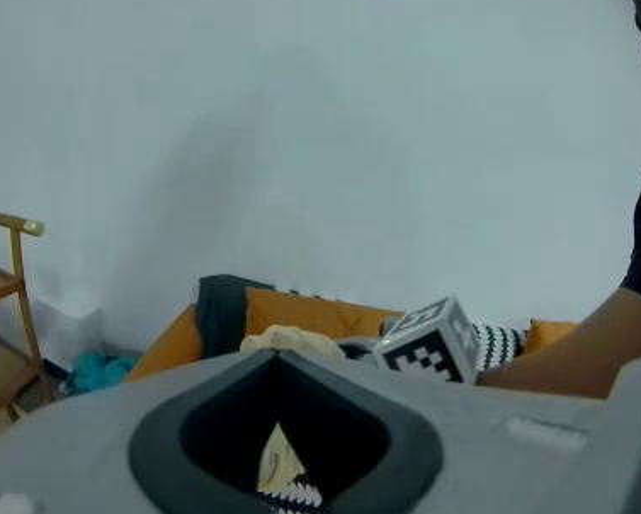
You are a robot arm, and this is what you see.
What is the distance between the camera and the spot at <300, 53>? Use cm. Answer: 54.0 centimetres
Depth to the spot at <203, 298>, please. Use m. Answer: 0.648 metres
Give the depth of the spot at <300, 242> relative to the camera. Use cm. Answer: 70.6 centimetres
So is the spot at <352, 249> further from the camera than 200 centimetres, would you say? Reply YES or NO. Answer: NO
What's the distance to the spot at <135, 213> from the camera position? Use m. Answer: 0.630 metres
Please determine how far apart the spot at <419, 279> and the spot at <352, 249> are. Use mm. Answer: 232 millimetres
